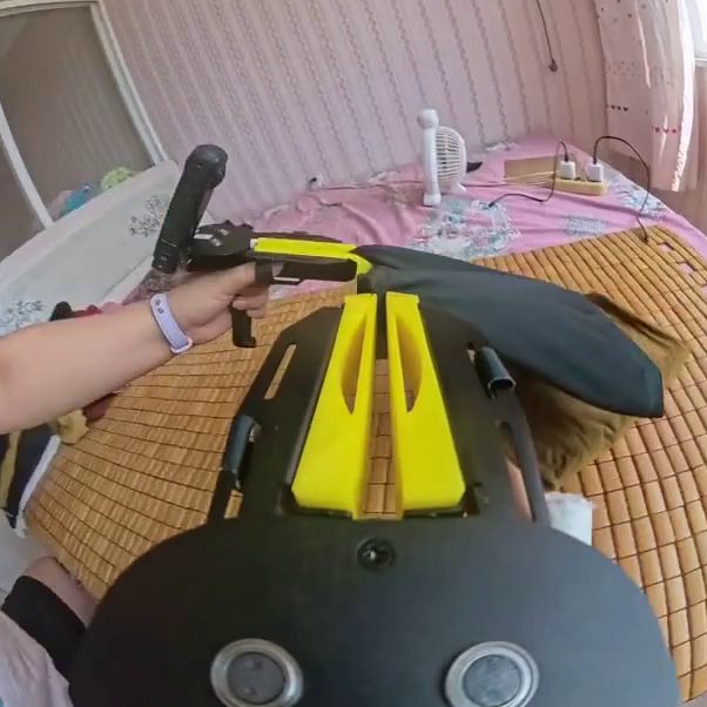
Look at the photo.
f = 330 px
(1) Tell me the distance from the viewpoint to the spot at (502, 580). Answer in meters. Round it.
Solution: 0.04
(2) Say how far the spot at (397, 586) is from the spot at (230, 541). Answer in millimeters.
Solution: 29
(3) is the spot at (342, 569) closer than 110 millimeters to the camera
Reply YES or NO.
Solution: YES
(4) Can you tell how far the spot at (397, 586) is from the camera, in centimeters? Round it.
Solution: 5
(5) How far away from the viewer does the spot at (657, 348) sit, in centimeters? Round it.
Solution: 40
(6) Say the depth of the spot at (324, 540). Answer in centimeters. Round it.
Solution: 5
